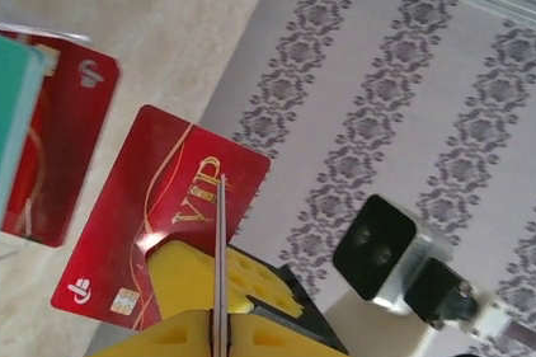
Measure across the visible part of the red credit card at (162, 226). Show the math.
Actual size ≈ 8.3 cm
Edges: (117, 323), (208, 130)
Size in pixels = √((208 − 117)² + (323 − 130)²) = 213 px
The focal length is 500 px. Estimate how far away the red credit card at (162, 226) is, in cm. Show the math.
Distance from the camera = focal length × actual size / size in pixels = 500 × 8.3 / 213 = 19.5 cm
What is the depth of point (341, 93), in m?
0.705
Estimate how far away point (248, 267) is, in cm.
21.6
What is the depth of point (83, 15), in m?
0.302
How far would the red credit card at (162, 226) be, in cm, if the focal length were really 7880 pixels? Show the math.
Distance from the camera = focal length × actual size / size in pixels = 7880 × 8.3 / 213 = 307.1 cm
